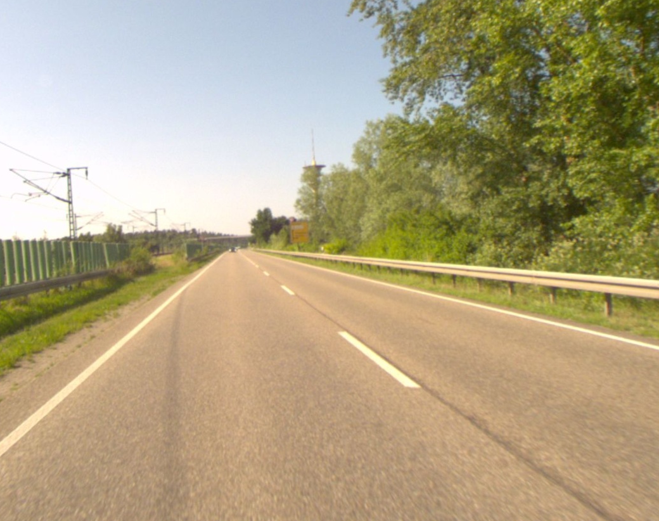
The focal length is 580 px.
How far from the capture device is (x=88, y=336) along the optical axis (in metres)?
10.8

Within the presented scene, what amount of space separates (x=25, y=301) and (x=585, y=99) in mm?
19149

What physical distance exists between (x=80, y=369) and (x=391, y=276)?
69.0ft

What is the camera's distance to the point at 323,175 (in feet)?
236

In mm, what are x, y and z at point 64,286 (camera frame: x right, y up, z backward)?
(-8618, -872, -17484)

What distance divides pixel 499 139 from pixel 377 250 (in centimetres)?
1290

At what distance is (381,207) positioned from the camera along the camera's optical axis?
137 feet

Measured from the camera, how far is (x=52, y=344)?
9.44 metres

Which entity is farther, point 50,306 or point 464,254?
point 464,254

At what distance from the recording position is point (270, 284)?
80.0ft

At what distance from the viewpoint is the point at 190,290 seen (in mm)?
21004

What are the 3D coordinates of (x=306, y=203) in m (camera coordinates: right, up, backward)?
(-3.50, 7.20, -72.62)

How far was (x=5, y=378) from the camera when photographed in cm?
716

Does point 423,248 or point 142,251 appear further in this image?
point 142,251

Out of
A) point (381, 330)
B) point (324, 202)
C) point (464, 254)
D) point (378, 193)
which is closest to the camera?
point (381, 330)

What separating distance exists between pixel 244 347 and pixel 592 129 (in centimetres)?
2031

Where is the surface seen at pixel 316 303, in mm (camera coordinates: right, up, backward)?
(-499, -1214, -16414)

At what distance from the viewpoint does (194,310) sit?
14.5m

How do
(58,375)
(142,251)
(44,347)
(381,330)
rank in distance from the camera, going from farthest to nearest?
(142,251) > (381,330) > (44,347) > (58,375)

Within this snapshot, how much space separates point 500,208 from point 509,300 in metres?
8.96

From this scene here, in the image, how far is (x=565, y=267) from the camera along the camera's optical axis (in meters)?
16.7

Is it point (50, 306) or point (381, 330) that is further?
point (50, 306)

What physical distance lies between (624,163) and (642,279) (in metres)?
7.13
